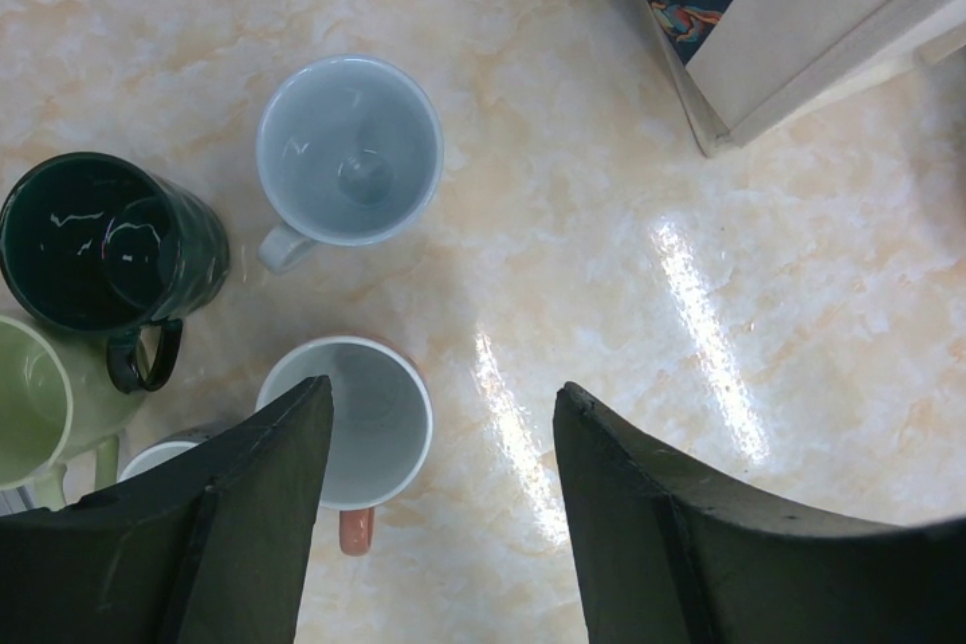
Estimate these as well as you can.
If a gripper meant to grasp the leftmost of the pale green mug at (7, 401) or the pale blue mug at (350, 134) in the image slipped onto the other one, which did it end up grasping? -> the pale blue mug
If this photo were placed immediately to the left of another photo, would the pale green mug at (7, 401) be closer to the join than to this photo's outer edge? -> no
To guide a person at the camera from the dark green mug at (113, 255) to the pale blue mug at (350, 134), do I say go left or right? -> right
